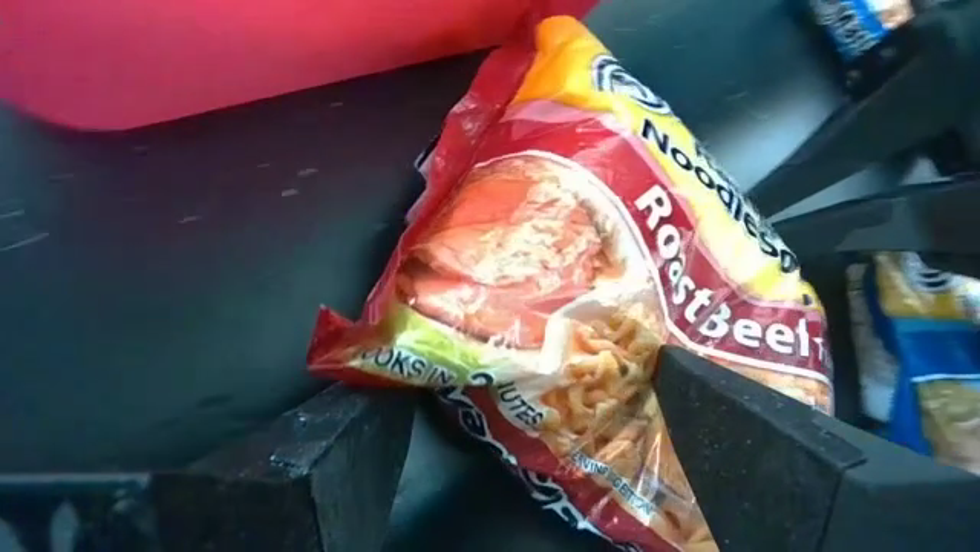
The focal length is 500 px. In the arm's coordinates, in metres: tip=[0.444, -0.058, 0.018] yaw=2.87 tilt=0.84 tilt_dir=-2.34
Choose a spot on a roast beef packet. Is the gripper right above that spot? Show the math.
Roast beef packet: pixel (613, 338)
Going straight down, the gripper lands at: (540, 367)
Gap right in the image ~ 0.006 m
Gap up in the image ~ 0.003 m
Image right, in the arm's axes = (cos(yaw), sin(yaw)) = (cos(2.87), sin(2.87)) = (-0.963, 0.268)
Image up, in the arm's axes = (-sin(yaw), cos(yaw)) = (-0.268, -0.963)
Move = gap right * image right + gap up * image up = 0.006 * (-0.963, 0.268) + 0.003 * (-0.268, -0.963) = (-0.007, -0.001) m
Goal = tip + move = (0.444, -0.058) + (-0.007, -0.001) = (0.437, -0.059) m
Length of the move = sqrt((-0.007)**2 + (-0.001)**2) = 0.007 m
Lined up (within 0.02 m)? 0.007 < 0.02, so yes
